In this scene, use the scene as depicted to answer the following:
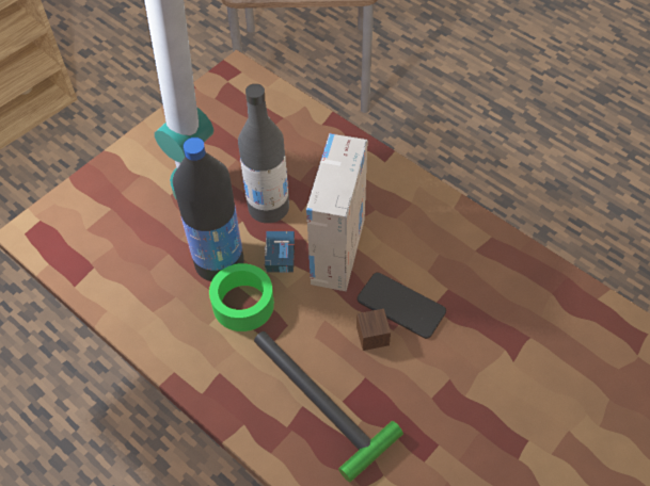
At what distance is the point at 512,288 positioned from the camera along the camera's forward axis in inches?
57.33

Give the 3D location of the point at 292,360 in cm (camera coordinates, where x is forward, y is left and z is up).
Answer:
(136.4, 5.1, -18.9)

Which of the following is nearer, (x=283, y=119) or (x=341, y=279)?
(x=341, y=279)

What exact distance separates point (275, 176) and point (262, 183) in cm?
2.7

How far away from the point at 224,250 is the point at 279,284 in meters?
0.124

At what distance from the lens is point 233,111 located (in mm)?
1695

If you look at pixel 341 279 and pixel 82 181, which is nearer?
pixel 341 279

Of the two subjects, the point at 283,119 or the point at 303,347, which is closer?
the point at 303,347

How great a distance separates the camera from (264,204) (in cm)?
149.2

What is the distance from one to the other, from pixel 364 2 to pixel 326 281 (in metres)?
1.149

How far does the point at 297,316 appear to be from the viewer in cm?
143.3

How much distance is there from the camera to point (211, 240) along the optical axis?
4.479 ft

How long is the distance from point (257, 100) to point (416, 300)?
1.400 ft

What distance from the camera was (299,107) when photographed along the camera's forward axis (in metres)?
1.699

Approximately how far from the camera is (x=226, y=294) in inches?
57.40

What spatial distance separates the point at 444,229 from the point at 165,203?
20.15 inches

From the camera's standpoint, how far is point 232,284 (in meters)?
1.453

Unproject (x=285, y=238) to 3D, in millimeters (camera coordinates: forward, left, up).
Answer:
(1493, 69, 8)

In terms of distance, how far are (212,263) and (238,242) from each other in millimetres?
56

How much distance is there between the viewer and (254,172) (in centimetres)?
142.1

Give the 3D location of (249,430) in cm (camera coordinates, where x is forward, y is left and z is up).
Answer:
(132.1, 11.8, -29.1)
